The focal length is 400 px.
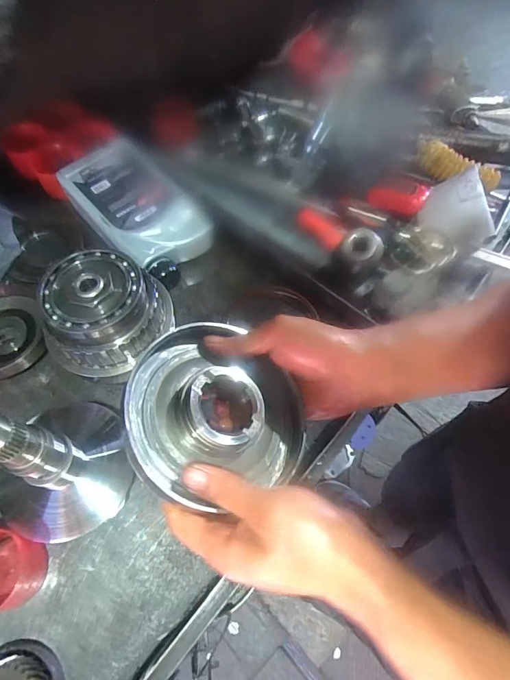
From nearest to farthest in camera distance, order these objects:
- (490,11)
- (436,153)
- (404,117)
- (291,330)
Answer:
(291,330) < (436,153) < (404,117) < (490,11)

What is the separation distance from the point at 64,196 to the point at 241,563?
0.578 m

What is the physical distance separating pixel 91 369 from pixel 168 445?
193 millimetres

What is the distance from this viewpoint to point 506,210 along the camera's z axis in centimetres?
64.2

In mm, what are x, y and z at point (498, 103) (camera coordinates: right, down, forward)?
(476, -464, 775)

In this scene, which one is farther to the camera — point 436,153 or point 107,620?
point 436,153

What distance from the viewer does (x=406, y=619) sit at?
0.217m

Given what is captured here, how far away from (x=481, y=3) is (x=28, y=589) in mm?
1298

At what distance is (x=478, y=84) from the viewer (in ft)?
2.616

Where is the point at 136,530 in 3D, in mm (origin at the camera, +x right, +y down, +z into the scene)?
(-116, 187, 389)

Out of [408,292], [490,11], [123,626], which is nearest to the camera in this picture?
[123,626]

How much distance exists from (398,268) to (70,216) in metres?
0.486

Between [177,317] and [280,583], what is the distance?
342 mm

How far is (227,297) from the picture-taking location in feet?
1.712

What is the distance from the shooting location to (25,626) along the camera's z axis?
0.356 meters

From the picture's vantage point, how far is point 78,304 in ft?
1.273

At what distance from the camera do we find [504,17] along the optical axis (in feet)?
2.833

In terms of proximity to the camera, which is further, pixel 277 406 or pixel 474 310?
pixel 277 406

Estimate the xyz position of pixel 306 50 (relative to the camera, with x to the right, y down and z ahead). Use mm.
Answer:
(99, -560, 766)

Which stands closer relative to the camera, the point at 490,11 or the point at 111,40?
the point at 111,40

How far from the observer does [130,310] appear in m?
0.390

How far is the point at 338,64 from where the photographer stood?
789 millimetres

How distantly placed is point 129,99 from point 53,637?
0.757m
